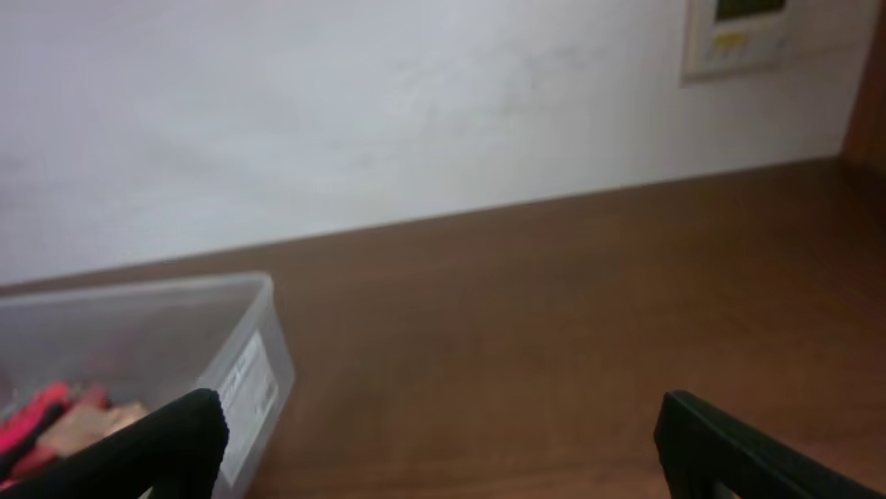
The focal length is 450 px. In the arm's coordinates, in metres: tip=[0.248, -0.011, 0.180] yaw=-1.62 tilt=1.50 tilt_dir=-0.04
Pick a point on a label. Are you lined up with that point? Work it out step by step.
Label: pixel (247, 392)
Spot straight below the gripper: below the image
Error right in the image ≈ -0.154 m
Error up in the image ≈ 0.153 m
Image right, in the arm's axes = (cos(yaw), sin(yaw)) = (cos(-1.62), sin(-1.62)) = (-0.049, -0.999)
Image up, in the arm's axes = (-sin(yaw), cos(yaw)) = (0.999, -0.049)
Move = error right × image right + error up × image up = -0.154 × (-0.049, -0.999) + 0.153 × (0.999, -0.049) = (0.160, 0.146) m
Goal = tip + move = (0.248, -0.011) + (0.160, 0.146) = (0.408, 0.135) m
Distance to move = √(0.160² + 0.146²) = 0.217 m
Lined up (within 0.02 m)? 0.217 ≥ 0.02, so no
